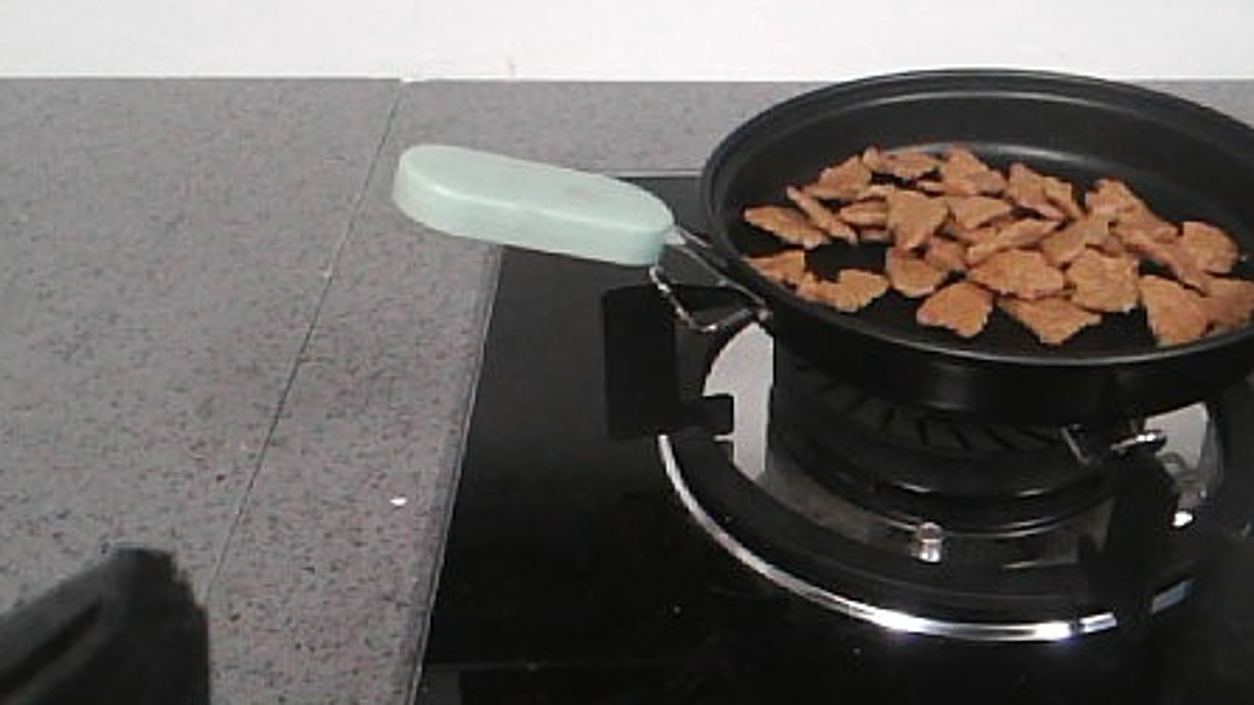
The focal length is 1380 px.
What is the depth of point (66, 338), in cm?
46.6
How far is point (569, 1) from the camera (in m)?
0.624
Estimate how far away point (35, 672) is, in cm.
8.0
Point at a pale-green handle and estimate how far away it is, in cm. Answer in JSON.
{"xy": [462, 192], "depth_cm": 30.3}
